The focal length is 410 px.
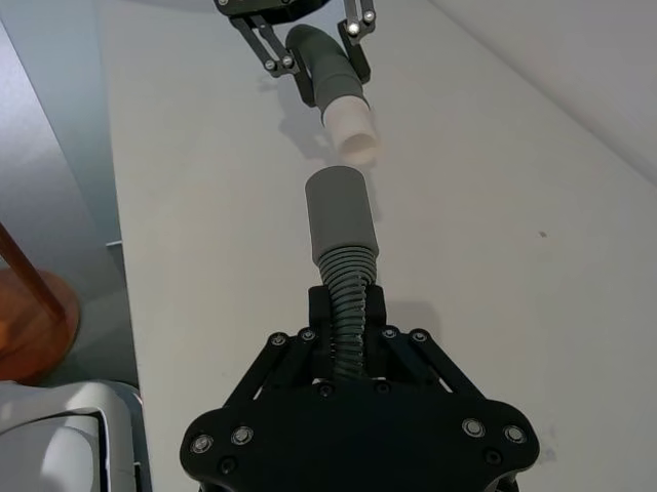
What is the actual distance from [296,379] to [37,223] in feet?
4.170

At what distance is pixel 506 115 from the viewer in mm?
415

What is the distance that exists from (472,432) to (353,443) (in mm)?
32

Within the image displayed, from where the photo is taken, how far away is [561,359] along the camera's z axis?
256 mm

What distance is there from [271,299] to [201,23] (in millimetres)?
387

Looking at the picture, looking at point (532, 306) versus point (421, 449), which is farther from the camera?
point (532, 306)

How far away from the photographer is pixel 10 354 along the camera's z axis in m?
0.829

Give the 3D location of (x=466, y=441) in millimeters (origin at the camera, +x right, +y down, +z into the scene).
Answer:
(35, 51, 104)

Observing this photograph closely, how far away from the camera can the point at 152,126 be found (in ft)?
1.162

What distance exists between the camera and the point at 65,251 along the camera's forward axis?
3.471 feet

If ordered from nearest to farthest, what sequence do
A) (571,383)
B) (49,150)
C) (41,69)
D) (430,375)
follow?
(430,375)
(571,383)
(41,69)
(49,150)

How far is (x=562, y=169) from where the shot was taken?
36.5cm

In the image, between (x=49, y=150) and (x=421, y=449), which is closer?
(x=421, y=449)

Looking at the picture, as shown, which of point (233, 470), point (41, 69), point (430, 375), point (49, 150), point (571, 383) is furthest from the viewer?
point (49, 150)

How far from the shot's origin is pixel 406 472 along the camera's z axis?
10.0 centimetres

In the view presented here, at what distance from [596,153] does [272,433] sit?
40.8 centimetres

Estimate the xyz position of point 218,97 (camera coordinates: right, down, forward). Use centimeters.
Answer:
(-10.8, -14.2, 38.5)

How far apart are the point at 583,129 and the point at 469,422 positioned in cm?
40.2

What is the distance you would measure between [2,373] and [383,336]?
3.183ft

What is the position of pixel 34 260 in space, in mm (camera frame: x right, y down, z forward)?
(-771, 39, 1040)

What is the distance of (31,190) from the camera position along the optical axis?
3.909ft

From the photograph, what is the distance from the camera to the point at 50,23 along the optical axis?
653 mm
